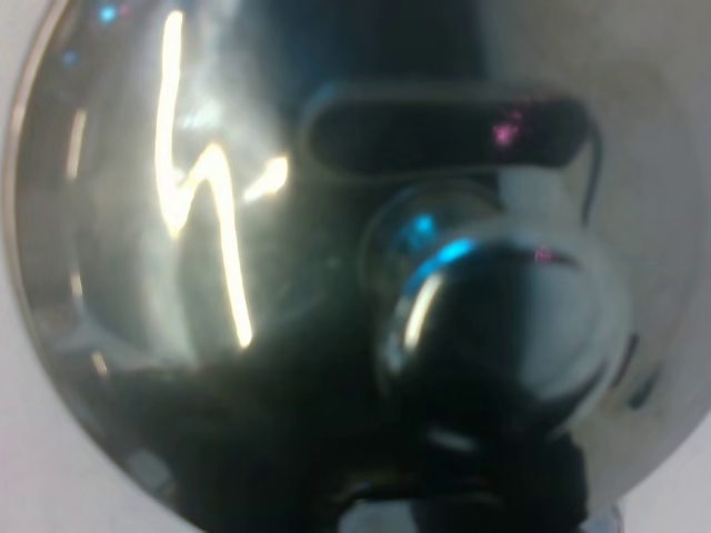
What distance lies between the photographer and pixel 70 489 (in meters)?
0.29

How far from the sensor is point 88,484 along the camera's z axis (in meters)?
0.29
